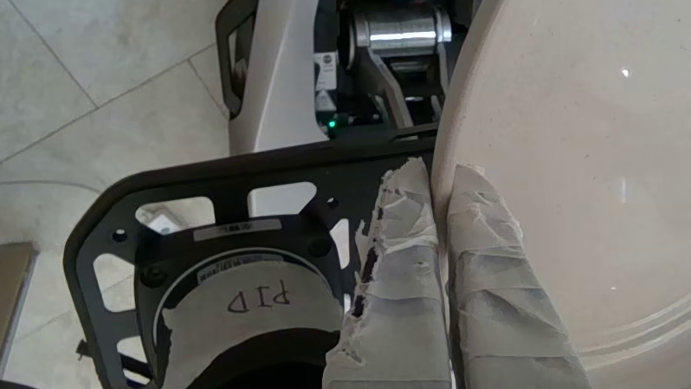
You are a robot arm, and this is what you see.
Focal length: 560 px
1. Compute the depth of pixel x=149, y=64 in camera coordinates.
1019mm, roughly.
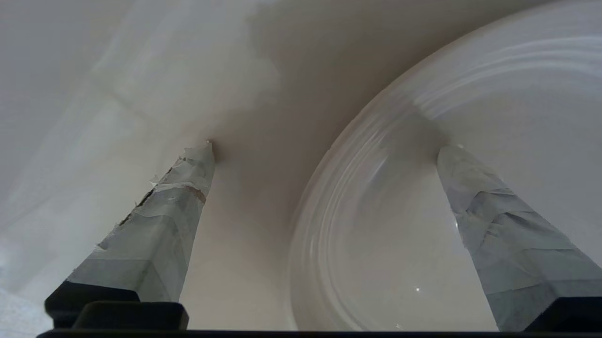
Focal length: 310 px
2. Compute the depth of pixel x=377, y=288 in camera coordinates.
159mm, roughly.
